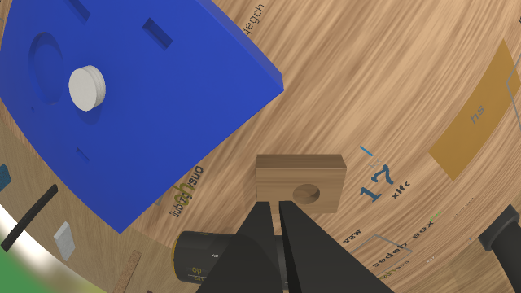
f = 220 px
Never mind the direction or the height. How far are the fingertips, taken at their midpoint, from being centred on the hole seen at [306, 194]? 3.0 centimeters.
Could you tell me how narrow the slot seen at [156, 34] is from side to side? 0.7 centimeters.
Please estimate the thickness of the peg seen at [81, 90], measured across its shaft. 2.4 centimeters.
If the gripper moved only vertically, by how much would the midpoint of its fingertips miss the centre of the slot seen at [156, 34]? 10.4 centimeters.
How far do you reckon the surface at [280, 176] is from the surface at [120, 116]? 10.5 centimeters.
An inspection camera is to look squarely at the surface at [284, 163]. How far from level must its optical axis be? 0 degrees.
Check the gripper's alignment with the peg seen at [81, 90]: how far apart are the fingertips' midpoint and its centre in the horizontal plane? 12.4 centimeters.
